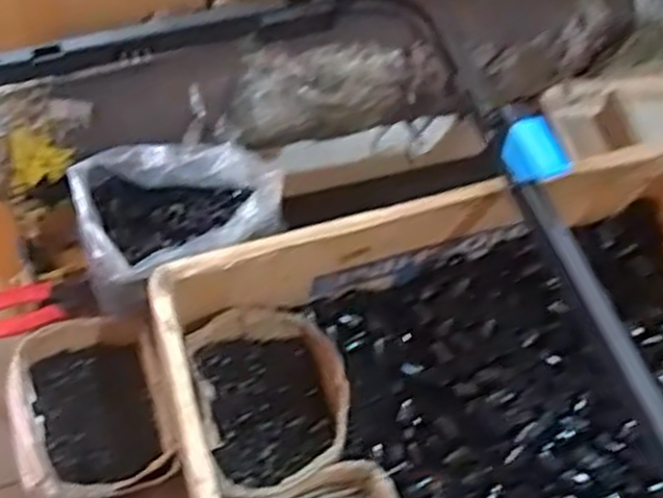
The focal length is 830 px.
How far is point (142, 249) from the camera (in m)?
0.73
